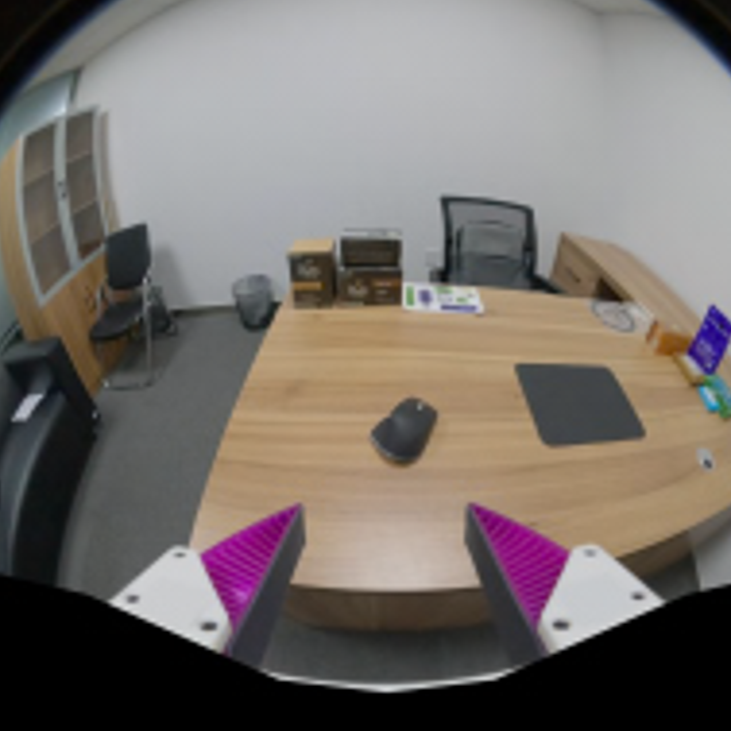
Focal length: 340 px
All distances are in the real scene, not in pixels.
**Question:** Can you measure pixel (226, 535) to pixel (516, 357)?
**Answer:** 0.616 meters

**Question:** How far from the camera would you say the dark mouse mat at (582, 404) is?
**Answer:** 0.541 meters

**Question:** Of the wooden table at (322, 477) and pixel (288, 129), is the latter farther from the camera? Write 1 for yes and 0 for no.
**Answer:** 1

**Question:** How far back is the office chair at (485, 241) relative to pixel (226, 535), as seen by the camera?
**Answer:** 0.793 meters

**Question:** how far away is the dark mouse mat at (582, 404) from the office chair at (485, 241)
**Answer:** 0.835 meters

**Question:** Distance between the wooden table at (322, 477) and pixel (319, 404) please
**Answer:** 0.143 meters

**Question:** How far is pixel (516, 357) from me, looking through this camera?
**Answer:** 0.652 meters

